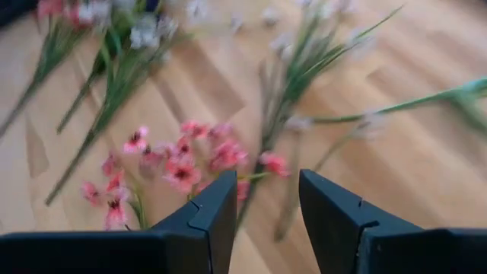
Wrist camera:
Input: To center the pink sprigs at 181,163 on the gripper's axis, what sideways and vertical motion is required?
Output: To center the pink sprigs at 181,163 on the tool axis, the gripper moves 9.1 cm to the left and 7.8 cm down.
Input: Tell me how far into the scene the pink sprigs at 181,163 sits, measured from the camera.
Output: The camera is separated from the pink sprigs at 181,163 by 29.7 cm.
